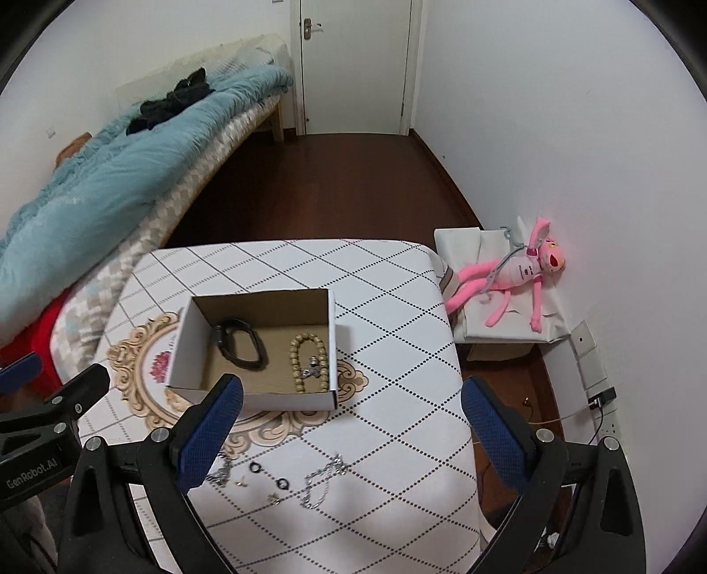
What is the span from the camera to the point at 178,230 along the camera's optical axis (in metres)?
1.15

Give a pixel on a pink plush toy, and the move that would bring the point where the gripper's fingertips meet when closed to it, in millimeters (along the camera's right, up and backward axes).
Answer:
(512,275), offset (456, 106, -546)

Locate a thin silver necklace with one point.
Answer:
[324,478]

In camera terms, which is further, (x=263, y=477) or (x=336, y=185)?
(x=336, y=185)

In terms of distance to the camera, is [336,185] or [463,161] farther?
[336,185]

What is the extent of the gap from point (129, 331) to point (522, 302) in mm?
933

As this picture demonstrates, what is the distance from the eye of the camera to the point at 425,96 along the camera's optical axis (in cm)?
147.0

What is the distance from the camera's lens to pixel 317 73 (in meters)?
1.48

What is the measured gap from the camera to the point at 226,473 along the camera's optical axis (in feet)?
0.76

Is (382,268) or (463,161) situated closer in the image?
(382,268)

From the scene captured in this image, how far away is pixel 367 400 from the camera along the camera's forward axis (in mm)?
294

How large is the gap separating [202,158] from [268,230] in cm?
47.5

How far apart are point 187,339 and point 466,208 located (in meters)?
1.29

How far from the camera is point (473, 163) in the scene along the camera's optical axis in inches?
41.72

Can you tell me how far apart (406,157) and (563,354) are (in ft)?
5.18

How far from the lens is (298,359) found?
31.8cm

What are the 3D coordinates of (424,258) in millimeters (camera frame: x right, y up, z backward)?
(119, 68, -431)

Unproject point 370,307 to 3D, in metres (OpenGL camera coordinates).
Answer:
(0.026, -0.010, -0.371)

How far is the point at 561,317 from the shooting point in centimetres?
59.5
